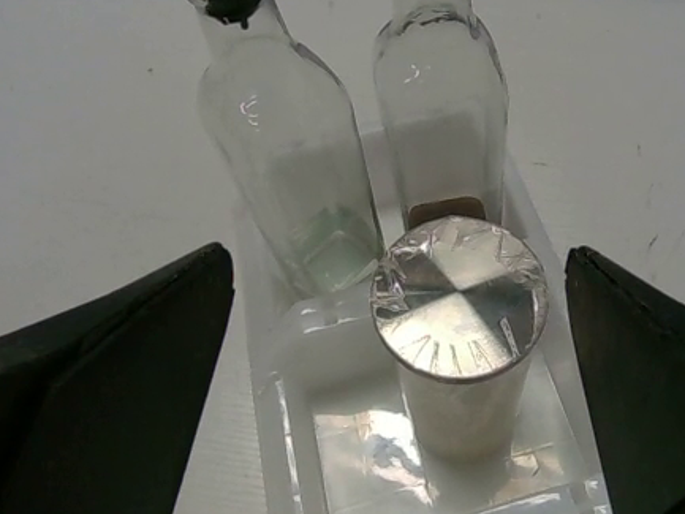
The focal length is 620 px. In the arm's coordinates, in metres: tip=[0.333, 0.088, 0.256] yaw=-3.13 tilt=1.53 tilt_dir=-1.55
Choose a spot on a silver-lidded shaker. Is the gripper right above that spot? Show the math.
Silver-lidded shaker: at (459, 309)
Spot straight below the gripper: (427, 395)
Gap right in the image ≈ 0.012 m
Gap up in the image ≈ 0.029 m
Image right, in the arm's axes = (cos(yaw), sin(yaw)) = (cos(-3.13), sin(-3.13)) = (-1.000, -0.012)
Image up, in the arm's axes = (-sin(yaw), cos(yaw)) = (0.012, -1.000)
Move = gap right × image right + gap up × image up = 0.012 × (-1.000, -0.012) + 0.029 × (0.012, -1.000) = (-0.012, -0.029) m
Target = tip + move = (0.333, 0.088) + (-0.012, -0.029) = (0.321, 0.059) m
Distance to move = √((-0.012)² + (-0.029)²) = 0.031 m
Lined up (within 0.02 m)? 0.031 ≥ 0.02, so no
